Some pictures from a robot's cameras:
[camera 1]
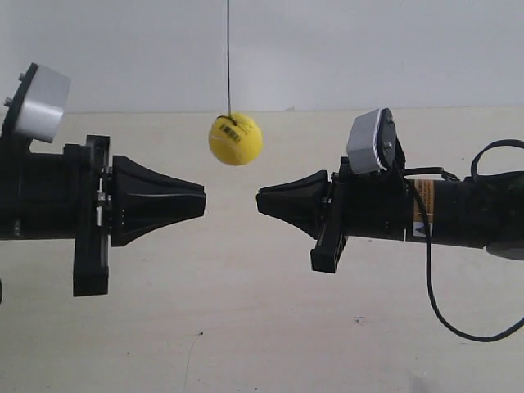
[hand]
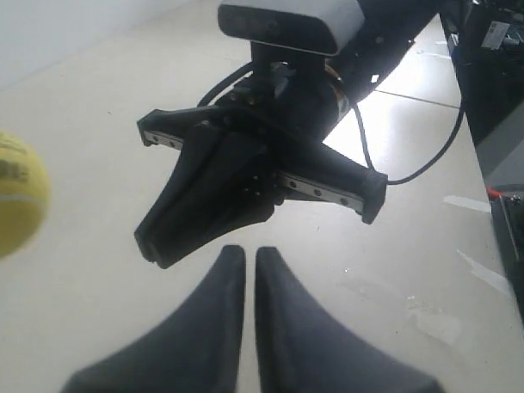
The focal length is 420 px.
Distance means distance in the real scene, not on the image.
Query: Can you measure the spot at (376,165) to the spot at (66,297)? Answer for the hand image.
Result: 0.403 m
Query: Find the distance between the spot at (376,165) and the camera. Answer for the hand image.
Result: 0.575 m
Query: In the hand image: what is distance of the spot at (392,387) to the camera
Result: 0.051 m
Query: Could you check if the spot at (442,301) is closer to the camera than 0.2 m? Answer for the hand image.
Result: no
